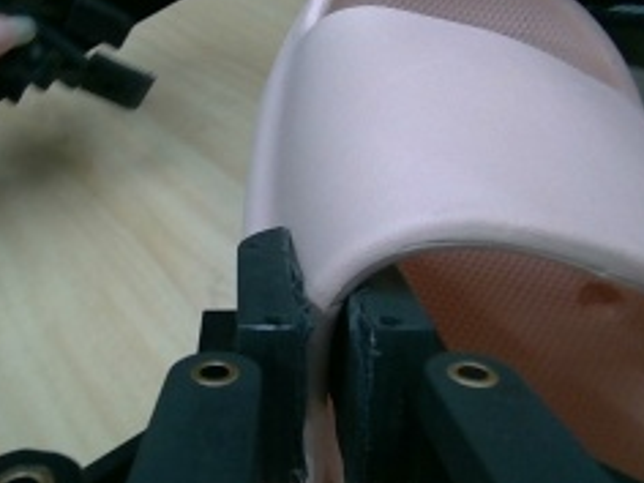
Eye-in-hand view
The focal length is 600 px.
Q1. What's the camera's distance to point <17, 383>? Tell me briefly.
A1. Approximately 26.3 centimetres.

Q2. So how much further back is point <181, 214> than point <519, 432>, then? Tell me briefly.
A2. Point <181, 214> sits 25.9 centimetres further back.

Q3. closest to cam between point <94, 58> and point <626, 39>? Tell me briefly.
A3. It's point <626, 39>.

